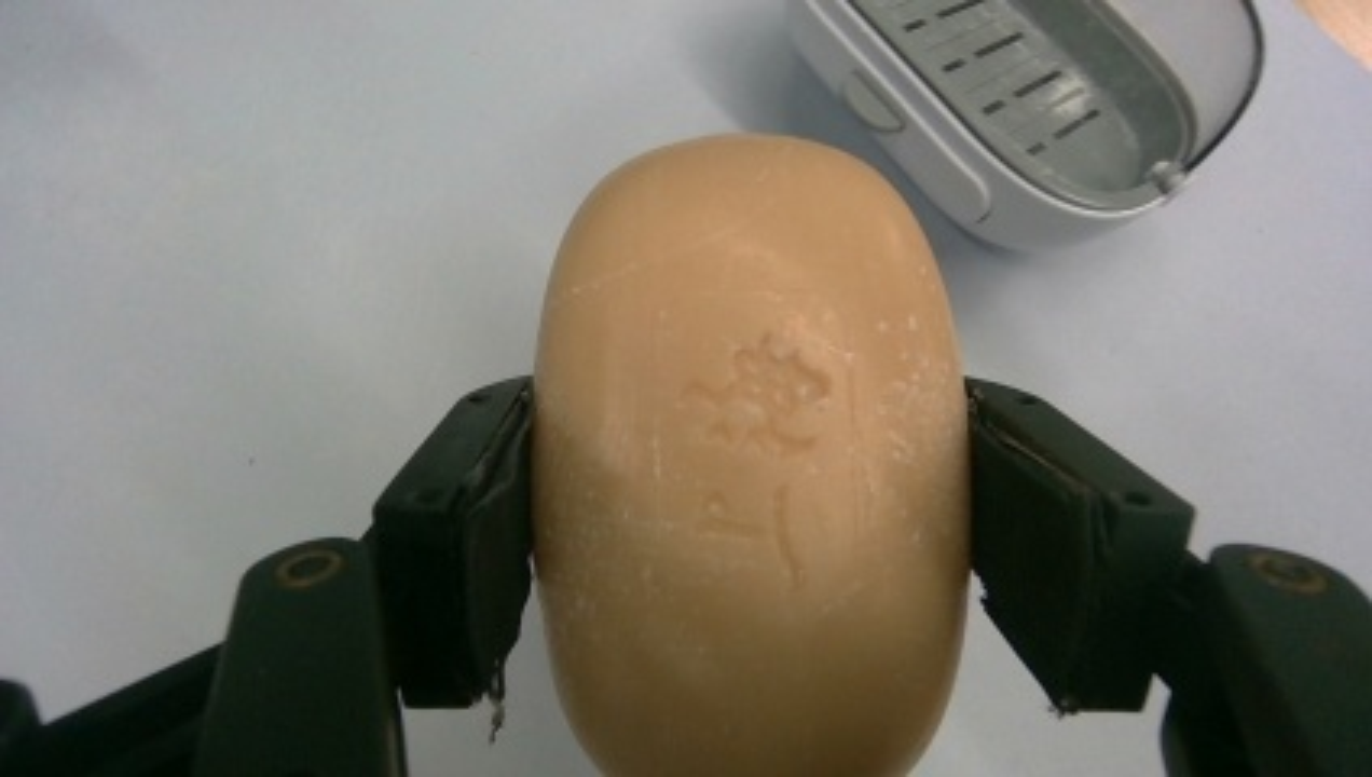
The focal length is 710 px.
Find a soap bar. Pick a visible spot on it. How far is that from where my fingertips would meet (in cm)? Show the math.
Where the fingertips would meet: pixel (740, 429), depth ≈ 11.2 cm
Soap bar: pixel (749, 403), depth ≈ 7.2 cm
Forward = object depth - fingertip depth = 7.2 - 11.2 = -4.0 cm
Right of the fingertips ≈ -0.2 cm
Down from the fingertips ≈ -0.5 cm
Straight-line distance = sqrt(forward^2 + right^2 + down^2) = sqrt((-4.0)^2 + (-0.2)^2 + (-0.5)^2) = 4.0 cm
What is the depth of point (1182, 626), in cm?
6.5
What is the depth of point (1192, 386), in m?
0.215
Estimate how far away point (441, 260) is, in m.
0.210
